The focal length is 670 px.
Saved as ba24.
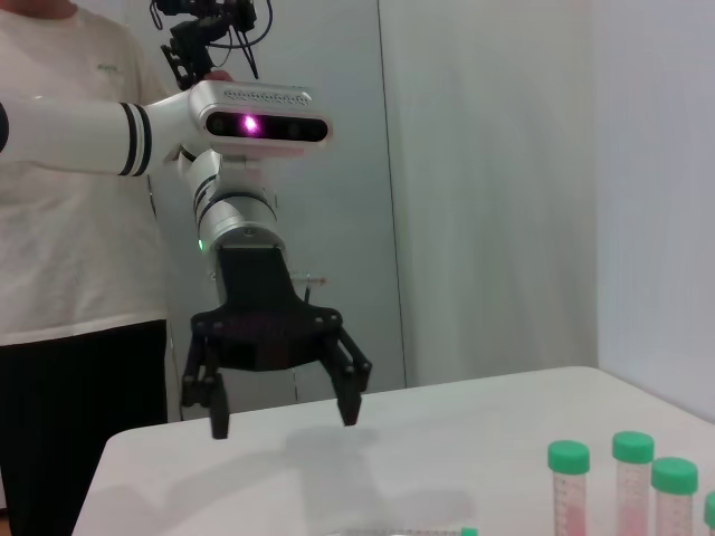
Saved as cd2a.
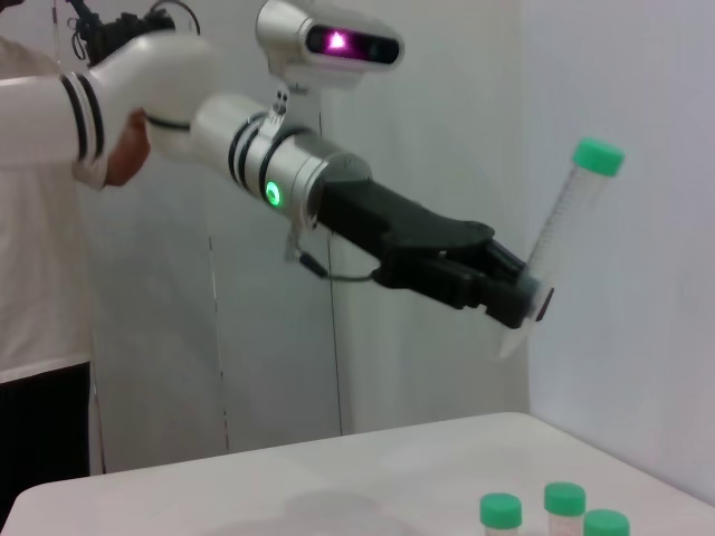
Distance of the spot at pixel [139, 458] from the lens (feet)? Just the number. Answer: 7.2
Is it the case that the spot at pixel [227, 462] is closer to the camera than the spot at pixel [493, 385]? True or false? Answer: True.
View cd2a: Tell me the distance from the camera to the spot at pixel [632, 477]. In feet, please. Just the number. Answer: 2.4
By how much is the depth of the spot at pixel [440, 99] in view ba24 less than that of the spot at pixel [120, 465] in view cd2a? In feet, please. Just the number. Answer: 1.9
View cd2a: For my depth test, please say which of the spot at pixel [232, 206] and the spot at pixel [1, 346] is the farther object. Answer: spot at pixel [232, 206]
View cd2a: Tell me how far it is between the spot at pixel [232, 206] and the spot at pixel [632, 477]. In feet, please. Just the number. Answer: 5.4
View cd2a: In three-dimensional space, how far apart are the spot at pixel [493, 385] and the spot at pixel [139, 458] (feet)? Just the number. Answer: 4.7
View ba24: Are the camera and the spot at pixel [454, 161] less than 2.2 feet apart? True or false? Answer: False.
